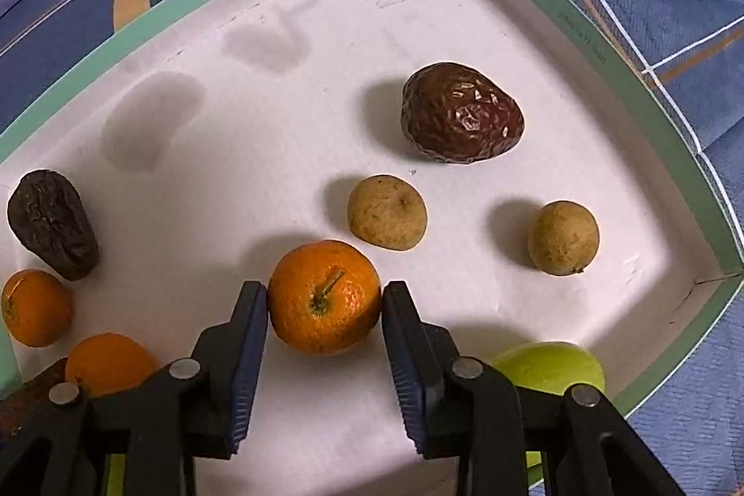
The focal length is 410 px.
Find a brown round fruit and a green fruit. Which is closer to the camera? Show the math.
Brown round fruit: pixel (387, 208), depth ≈ 12.5 cm
Green fruit: pixel (555, 365), depth ≈ 9.1 cm
Compare the depths: 9.1 < 12.5
Closer to the camera: green fruit
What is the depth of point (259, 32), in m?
0.182
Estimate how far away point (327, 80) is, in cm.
16.7
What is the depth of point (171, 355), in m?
0.144
